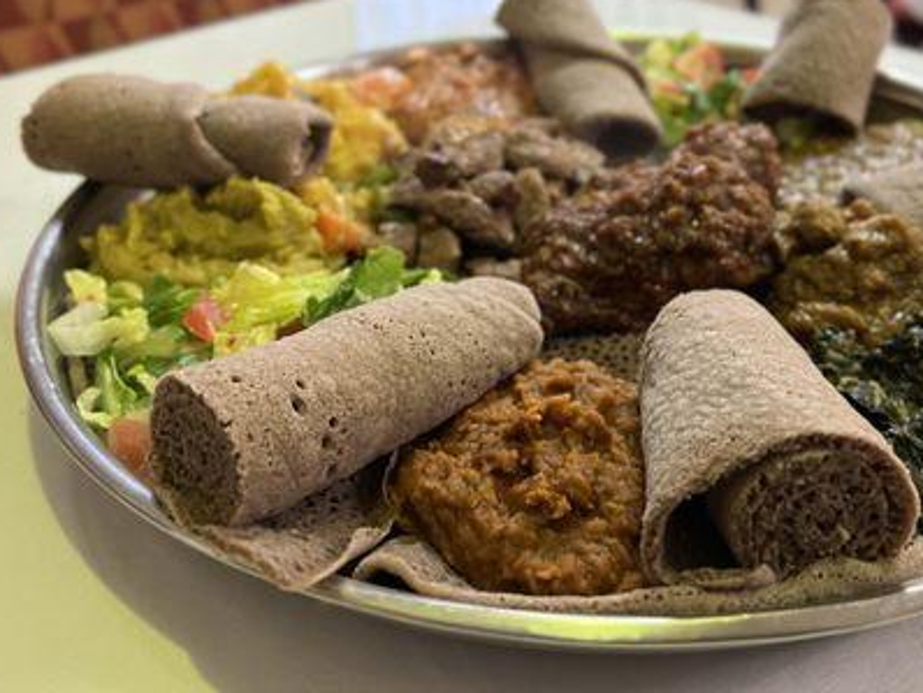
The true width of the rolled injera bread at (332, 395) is 36 mm.
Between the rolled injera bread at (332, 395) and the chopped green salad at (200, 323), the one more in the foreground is the rolled injera bread.
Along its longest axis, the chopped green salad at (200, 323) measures 112 mm.
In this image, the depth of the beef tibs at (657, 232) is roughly 595 mm.
